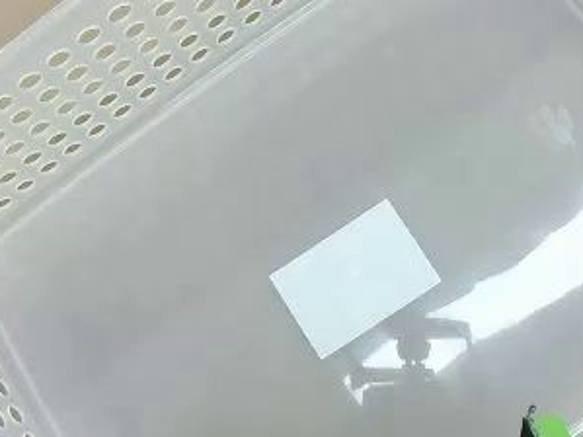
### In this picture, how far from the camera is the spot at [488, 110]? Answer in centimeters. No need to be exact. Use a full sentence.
The spot at [488, 110] has a depth from the camera of 24 cm.

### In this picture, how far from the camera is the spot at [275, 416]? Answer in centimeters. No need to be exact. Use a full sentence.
The spot at [275, 416] has a depth from the camera of 24 cm.

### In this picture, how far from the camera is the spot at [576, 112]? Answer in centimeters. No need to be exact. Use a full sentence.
The spot at [576, 112] has a depth from the camera of 24 cm.

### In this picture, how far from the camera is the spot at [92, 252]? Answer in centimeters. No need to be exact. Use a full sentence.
The spot at [92, 252] has a depth from the camera of 26 cm.

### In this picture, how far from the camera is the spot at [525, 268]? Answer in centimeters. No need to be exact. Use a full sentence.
The spot at [525, 268] has a depth from the camera of 23 cm.

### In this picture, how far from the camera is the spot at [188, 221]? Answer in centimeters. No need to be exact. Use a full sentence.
The spot at [188, 221] has a depth from the camera of 26 cm.

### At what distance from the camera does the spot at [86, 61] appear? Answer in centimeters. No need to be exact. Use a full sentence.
From the viewpoint of this photo, the spot at [86, 61] is 22 cm away.

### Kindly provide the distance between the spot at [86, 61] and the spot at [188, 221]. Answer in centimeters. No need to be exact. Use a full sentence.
The segment joining the spot at [86, 61] and the spot at [188, 221] has a length of 7 cm.

